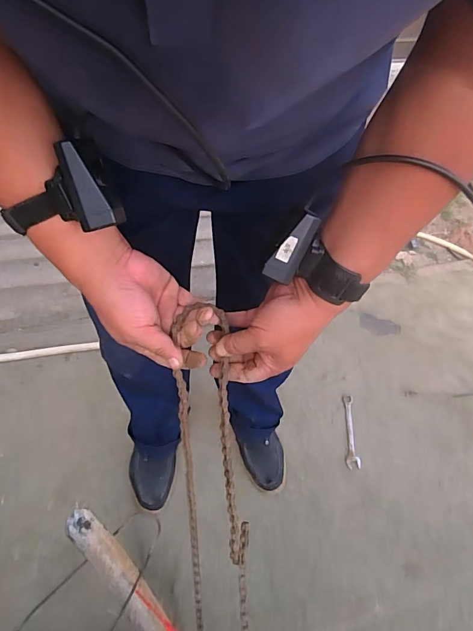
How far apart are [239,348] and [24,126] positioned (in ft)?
0.863

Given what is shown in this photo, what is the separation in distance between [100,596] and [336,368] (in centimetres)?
75.8

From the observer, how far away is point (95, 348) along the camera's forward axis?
108.8 cm

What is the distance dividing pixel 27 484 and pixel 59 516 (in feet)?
0.348

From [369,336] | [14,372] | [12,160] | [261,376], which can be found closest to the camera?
[12,160]

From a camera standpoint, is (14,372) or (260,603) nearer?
(260,603)

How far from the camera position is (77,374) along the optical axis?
1048 millimetres

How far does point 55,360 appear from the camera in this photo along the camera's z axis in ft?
3.492

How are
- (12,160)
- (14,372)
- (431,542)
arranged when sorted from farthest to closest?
(14,372), (431,542), (12,160)

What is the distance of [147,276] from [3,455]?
768 millimetres

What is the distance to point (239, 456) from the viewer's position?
3.077 ft

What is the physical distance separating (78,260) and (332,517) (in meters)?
0.800

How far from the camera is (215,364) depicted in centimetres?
44.5

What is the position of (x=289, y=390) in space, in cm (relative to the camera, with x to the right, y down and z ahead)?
(13.9, 19.8, 104.8)

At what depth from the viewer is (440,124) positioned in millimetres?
283

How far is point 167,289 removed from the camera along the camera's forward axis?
0.423 meters

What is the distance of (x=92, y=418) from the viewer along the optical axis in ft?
3.236

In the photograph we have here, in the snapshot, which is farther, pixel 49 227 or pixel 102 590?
pixel 102 590

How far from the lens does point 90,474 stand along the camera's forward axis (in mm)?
907

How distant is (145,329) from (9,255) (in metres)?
0.996

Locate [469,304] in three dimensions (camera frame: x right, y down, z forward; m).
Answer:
(0.776, -0.035, 1.322)

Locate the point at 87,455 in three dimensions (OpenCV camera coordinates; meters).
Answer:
(-0.350, 0.329, 0.932)

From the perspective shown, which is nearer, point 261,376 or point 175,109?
point 175,109
